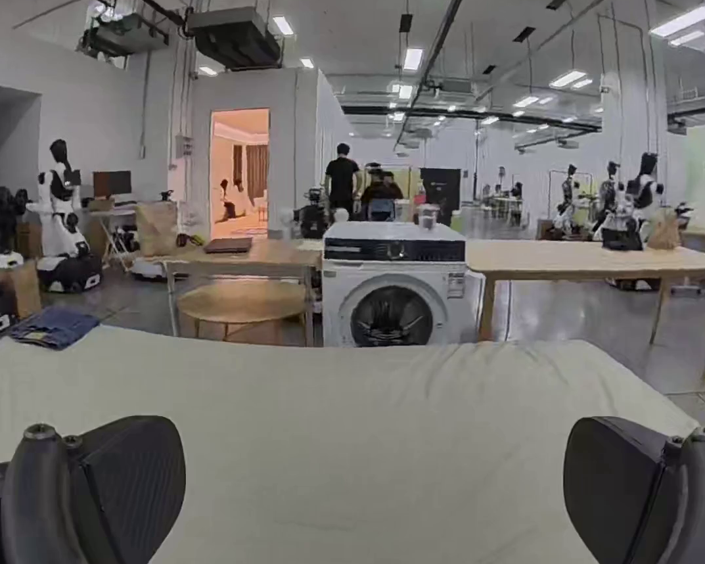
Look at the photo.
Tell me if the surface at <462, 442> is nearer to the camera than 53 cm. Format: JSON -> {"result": false}
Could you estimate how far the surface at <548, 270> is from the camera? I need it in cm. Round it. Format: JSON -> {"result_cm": 139}
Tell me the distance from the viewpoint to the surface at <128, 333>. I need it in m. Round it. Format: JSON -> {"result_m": 1.12}
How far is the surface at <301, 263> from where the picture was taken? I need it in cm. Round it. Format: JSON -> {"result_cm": 155}
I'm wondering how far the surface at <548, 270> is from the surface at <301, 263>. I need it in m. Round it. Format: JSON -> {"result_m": 1.02}
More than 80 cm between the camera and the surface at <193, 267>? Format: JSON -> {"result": true}
